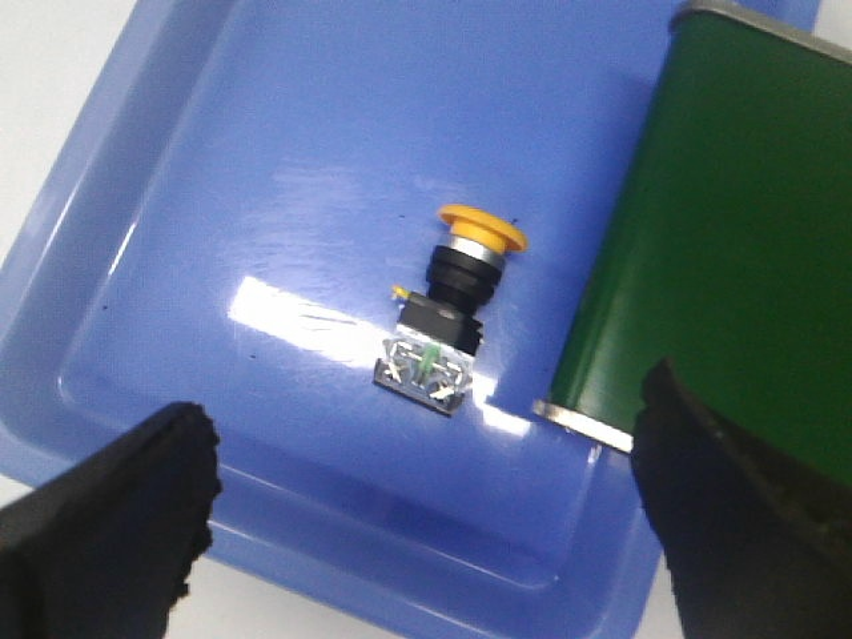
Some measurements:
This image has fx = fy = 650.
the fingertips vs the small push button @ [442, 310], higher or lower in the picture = Lower
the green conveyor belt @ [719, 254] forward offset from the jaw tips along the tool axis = 10.2 cm
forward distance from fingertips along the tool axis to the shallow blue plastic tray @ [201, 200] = 17.7 cm
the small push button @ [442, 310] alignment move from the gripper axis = 0.8 cm to the right, 2.2 cm down
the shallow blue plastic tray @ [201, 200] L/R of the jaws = Left
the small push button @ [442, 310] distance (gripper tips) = 13.5 cm
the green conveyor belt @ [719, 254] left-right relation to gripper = Right
